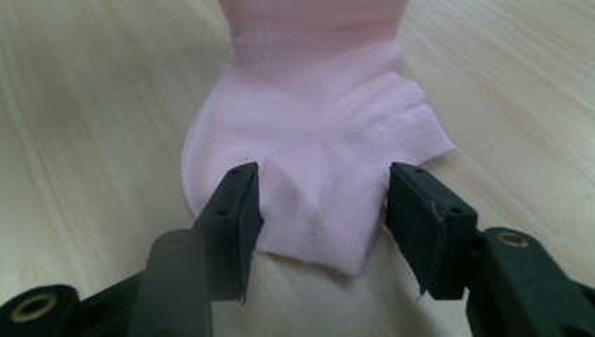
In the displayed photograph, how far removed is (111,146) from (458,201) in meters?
0.133

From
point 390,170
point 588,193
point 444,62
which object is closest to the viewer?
point 390,170

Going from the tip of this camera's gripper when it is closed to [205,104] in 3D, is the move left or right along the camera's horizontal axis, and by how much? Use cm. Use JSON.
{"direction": "left", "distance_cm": 4.7}

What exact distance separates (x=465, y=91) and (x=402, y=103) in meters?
0.043

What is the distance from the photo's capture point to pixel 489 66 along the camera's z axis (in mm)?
144

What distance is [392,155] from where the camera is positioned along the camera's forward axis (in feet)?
0.326

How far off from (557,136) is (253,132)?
12.6cm

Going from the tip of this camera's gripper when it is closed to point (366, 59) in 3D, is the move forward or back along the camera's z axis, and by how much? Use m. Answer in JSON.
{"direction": "forward", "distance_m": 0.028}

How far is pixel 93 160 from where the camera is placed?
128 mm

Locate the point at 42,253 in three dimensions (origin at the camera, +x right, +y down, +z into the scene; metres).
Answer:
(-0.093, 0.031, 0.111)

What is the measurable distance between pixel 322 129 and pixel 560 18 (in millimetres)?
150

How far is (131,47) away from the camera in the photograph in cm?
15.8

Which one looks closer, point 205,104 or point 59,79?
point 205,104

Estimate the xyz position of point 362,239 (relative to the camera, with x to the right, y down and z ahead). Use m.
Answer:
(0.019, 0.021, 0.088)

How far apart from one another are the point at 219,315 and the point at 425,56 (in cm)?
14.4

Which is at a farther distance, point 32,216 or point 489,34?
point 489,34

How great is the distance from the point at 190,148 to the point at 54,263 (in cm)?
6.3

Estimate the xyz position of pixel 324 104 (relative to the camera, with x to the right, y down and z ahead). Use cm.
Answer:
(1.1, -2.5, 12.1)

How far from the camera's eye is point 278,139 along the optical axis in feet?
0.367

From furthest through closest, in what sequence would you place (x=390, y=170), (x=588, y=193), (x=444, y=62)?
(x=444, y=62)
(x=588, y=193)
(x=390, y=170)

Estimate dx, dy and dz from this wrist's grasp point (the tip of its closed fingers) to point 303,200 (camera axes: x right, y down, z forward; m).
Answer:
(-0.007, 0.003, -0.017)

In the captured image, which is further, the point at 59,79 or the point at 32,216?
the point at 59,79

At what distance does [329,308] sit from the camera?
0.327 feet

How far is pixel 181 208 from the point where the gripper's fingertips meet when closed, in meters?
0.053

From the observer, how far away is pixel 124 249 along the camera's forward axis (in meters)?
0.111

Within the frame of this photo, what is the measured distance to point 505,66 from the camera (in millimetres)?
144

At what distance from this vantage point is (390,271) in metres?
0.104
